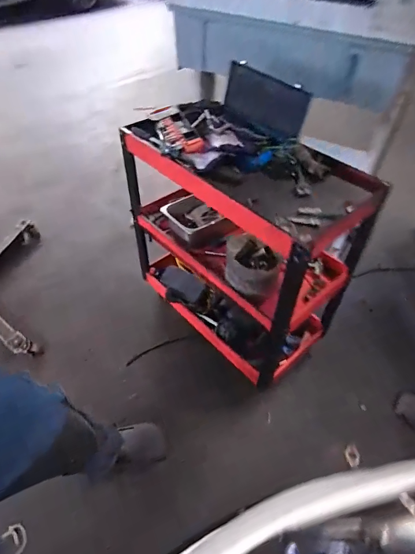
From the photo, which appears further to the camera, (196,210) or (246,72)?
(196,210)

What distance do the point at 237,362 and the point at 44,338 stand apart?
75.5cm

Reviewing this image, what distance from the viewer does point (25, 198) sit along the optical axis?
1921mm

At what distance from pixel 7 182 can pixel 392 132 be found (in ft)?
5.88

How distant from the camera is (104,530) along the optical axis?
1105mm

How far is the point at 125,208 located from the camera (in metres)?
2.04

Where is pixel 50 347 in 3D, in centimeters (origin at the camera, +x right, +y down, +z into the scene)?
(-60.1, 26.9, 139.1)

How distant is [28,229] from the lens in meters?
1.78

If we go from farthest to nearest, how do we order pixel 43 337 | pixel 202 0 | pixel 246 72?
pixel 43 337
pixel 202 0
pixel 246 72

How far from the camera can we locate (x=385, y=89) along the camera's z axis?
109.8 cm

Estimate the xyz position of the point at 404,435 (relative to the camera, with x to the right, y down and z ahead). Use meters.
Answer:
(0.655, 0.528, 1.210)

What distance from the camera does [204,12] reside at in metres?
1.16

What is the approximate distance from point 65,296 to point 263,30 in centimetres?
122.7

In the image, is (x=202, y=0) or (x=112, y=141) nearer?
(x=202, y=0)

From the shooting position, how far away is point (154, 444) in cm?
110.8

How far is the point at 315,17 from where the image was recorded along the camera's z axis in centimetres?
102.4

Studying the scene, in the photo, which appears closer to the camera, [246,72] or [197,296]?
[246,72]

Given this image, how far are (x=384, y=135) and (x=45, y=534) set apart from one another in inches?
64.88

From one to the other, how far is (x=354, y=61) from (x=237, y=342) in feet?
3.10

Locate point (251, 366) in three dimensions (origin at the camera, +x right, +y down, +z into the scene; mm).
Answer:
(147, 304, 1228)

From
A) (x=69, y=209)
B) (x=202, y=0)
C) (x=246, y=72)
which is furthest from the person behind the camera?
(x=69, y=209)

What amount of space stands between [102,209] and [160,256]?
719mm

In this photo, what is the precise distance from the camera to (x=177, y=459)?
1267 mm
